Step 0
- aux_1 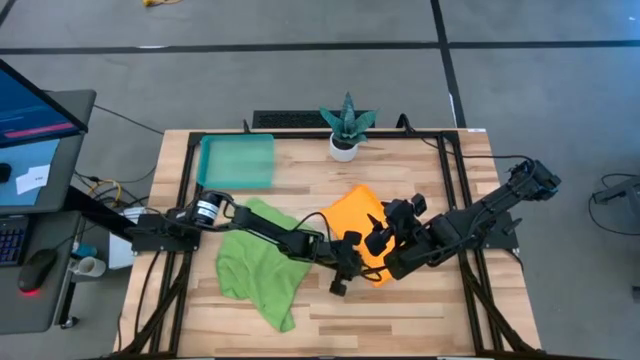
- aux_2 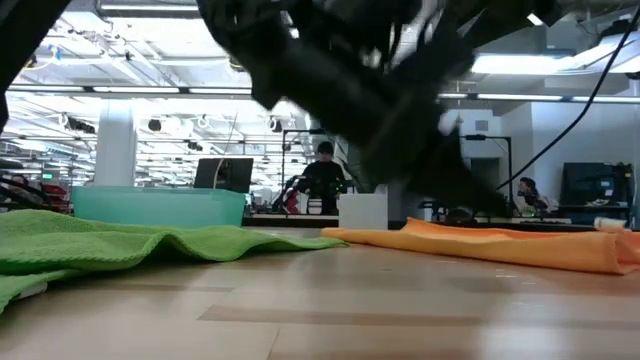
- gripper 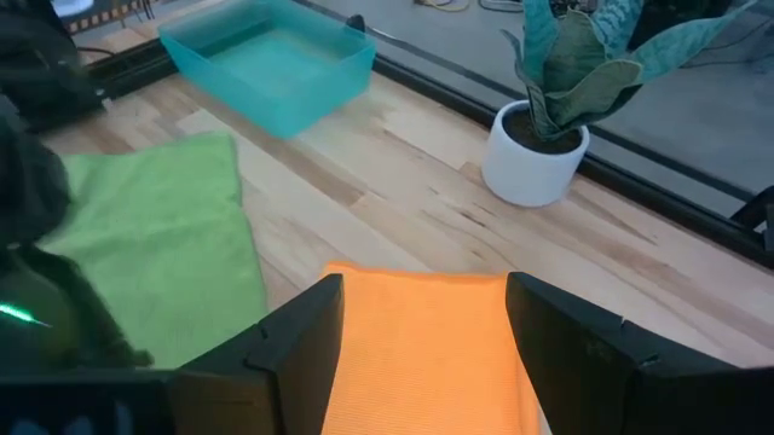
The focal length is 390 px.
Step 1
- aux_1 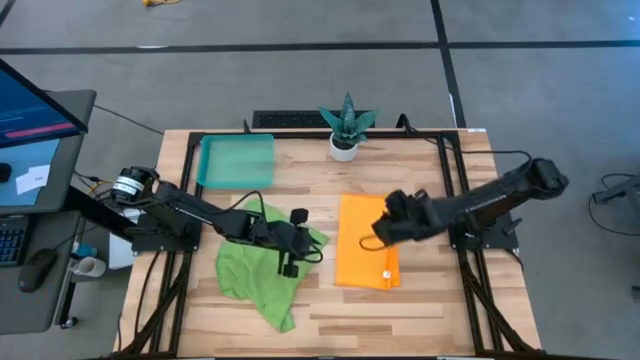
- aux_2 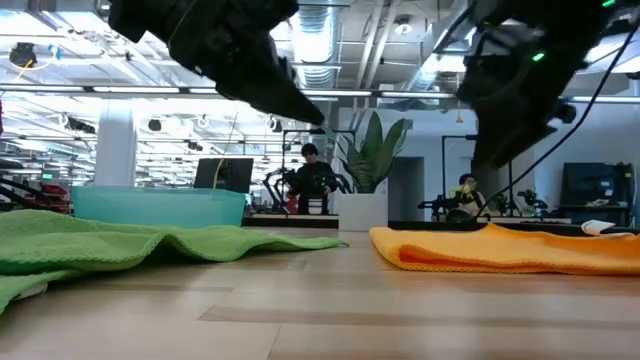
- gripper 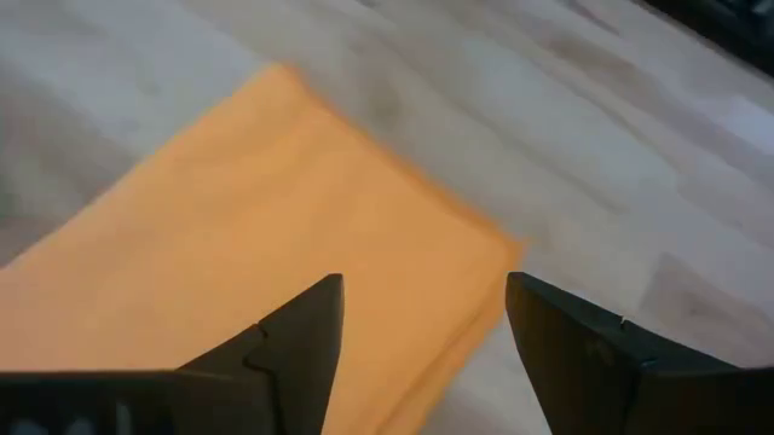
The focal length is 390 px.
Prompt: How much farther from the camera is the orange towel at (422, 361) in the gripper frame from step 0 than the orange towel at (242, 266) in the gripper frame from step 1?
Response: 12.7 cm

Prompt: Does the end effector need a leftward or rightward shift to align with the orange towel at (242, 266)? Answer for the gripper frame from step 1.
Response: Left

